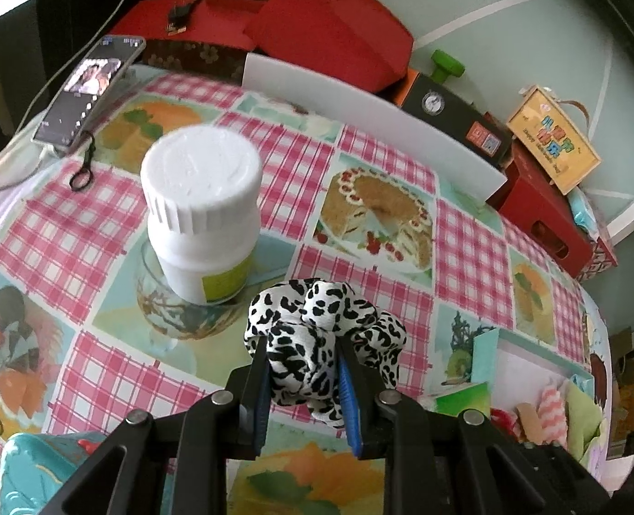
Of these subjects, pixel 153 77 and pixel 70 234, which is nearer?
pixel 70 234

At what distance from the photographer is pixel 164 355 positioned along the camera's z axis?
148mm

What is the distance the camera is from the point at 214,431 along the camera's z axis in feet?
0.196

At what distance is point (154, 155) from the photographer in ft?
0.310

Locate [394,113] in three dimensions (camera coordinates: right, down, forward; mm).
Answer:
(102, -188, 322)

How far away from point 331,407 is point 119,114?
33.2cm

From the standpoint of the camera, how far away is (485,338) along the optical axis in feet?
0.660

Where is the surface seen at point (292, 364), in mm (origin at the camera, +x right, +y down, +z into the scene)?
(-8, 38, 94)

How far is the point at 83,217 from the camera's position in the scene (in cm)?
16.5

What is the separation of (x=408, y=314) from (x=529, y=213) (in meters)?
0.381

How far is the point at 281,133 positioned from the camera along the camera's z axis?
0.266 meters

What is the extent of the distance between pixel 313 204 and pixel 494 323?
0.215 meters

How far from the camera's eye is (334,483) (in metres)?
0.137

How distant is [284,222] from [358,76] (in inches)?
9.17

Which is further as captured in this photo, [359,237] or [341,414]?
[359,237]

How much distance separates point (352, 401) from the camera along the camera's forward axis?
7.6cm

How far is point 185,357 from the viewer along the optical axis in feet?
0.498

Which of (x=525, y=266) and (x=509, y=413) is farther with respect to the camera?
(x=525, y=266)

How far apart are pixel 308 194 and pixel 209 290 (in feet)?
0.432

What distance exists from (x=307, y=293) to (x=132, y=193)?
0.566ft

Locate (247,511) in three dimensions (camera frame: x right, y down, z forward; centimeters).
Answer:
(-4.0, 15.3, 11.4)

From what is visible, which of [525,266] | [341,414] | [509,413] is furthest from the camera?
[525,266]

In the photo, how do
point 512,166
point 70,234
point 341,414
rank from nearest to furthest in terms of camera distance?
1. point 341,414
2. point 70,234
3. point 512,166
